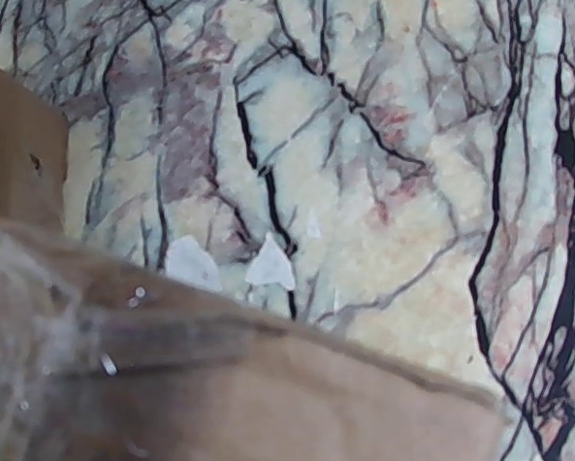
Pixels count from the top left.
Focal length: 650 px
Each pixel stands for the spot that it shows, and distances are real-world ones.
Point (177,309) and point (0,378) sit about 1.2 inches from each other.
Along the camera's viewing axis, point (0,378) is 3.6 inches out.
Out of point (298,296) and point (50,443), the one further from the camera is point (298,296).
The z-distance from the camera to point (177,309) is 3.7 inches.
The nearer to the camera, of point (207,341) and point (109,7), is point (207,341).
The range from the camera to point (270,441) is 3.3 inches.
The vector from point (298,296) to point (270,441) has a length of 7.2 inches.
